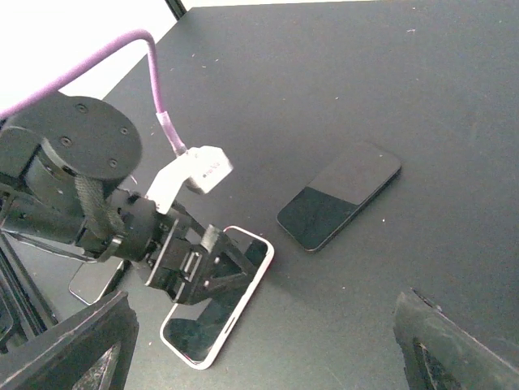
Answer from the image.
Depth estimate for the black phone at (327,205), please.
Approximately 36.4 cm
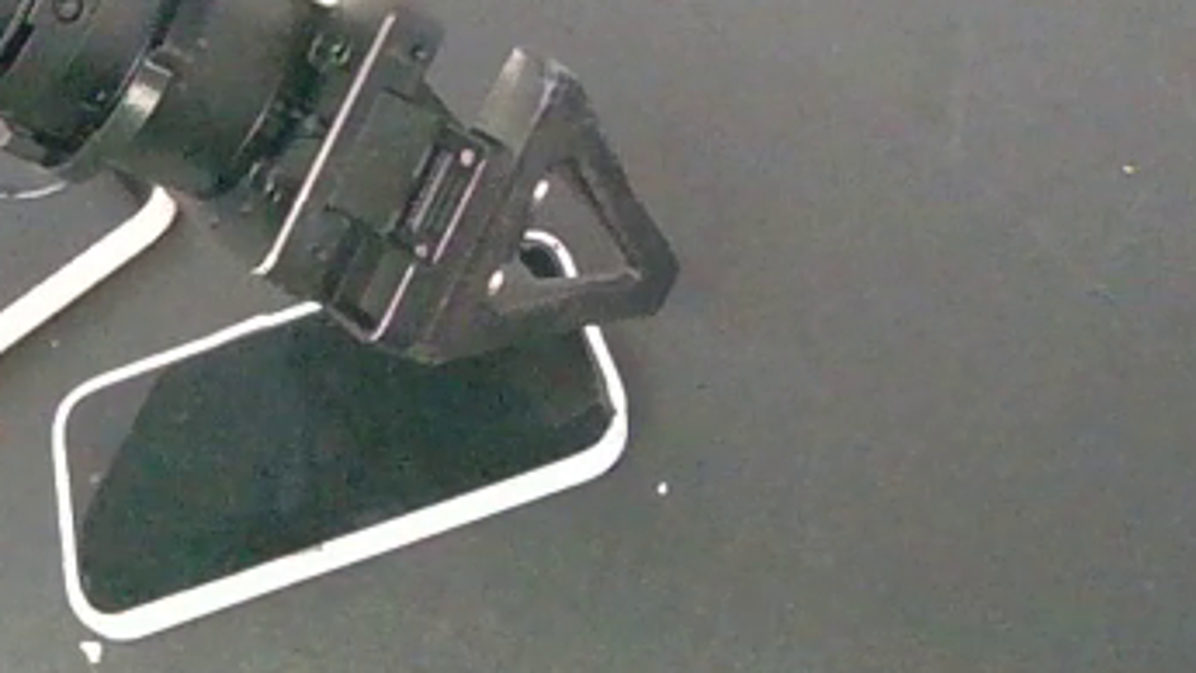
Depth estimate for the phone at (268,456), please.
Approximately 37.1 cm
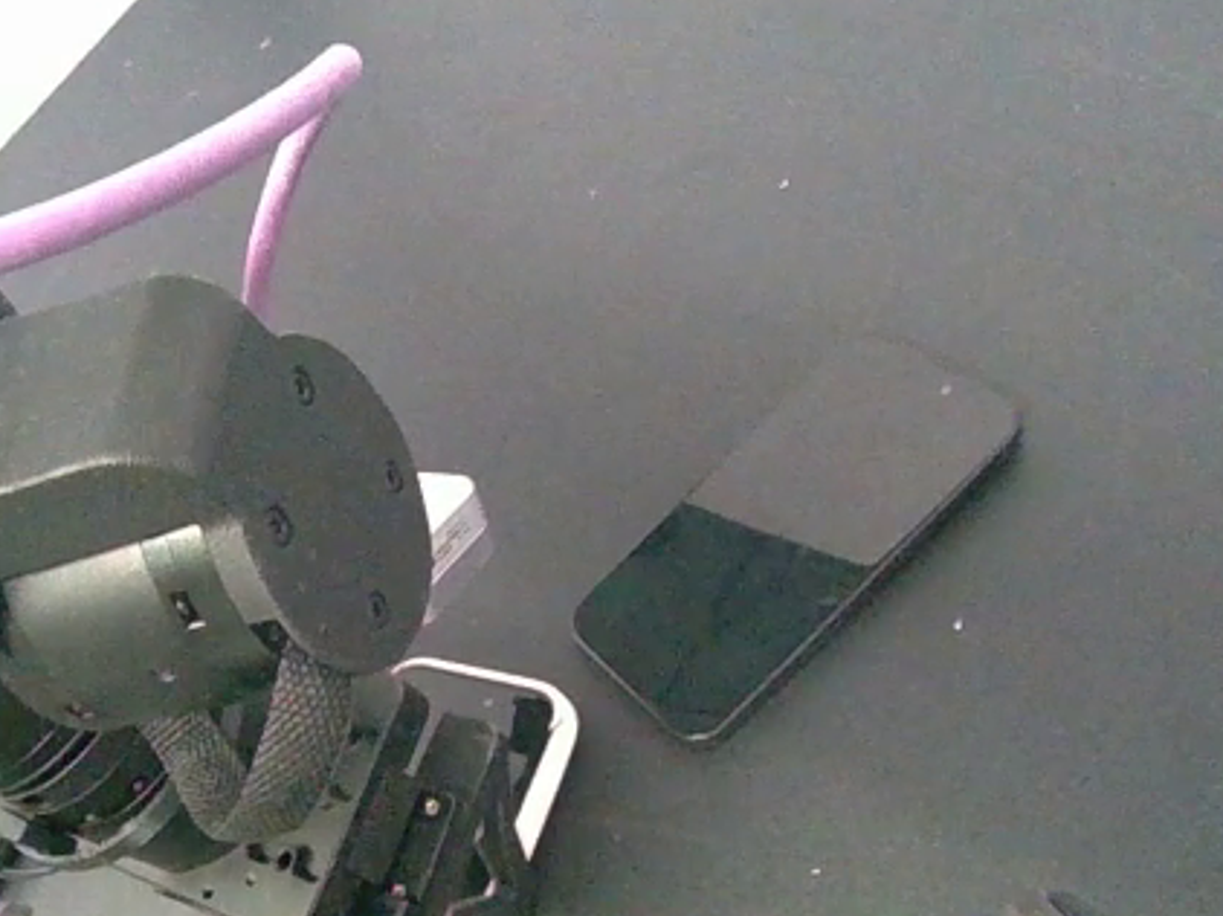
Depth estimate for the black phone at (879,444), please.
Approximately 36.3 cm
